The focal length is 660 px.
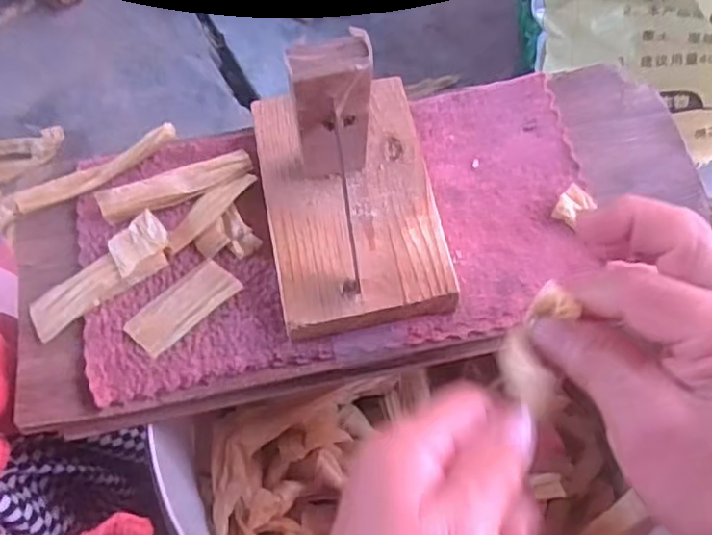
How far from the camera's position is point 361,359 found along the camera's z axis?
346mm

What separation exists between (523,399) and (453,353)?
0.102 meters

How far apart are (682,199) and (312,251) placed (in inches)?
8.48

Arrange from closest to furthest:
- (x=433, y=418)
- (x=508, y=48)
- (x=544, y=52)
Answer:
(x=433, y=418), (x=544, y=52), (x=508, y=48)

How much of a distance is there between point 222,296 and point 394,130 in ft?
0.440

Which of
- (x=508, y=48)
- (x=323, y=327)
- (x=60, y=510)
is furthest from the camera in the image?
(x=508, y=48)

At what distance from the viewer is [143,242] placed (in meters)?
0.360

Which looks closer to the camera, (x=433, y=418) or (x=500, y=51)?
(x=433, y=418)

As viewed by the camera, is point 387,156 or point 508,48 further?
point 508,48

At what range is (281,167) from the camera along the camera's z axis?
0.367 m

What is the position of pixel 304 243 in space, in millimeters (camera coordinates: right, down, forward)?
(-27, -12, 350)

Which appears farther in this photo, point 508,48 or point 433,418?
point 508,48

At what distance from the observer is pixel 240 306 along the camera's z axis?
354 millimetres

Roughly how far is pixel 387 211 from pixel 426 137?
6.5cm

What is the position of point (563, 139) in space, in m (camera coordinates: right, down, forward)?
(0.122, -0.075, 0.389)

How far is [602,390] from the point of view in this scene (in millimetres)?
236

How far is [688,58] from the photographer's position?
0.625 m

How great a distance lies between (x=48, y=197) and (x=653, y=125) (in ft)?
1.168

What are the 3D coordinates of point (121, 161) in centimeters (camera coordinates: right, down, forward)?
(-13.6, -6.2, 38.6)

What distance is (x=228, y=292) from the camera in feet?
1.168

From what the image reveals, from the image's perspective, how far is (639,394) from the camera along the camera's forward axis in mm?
225

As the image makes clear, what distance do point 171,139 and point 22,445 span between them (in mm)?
210

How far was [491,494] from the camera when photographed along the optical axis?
0.723 feet
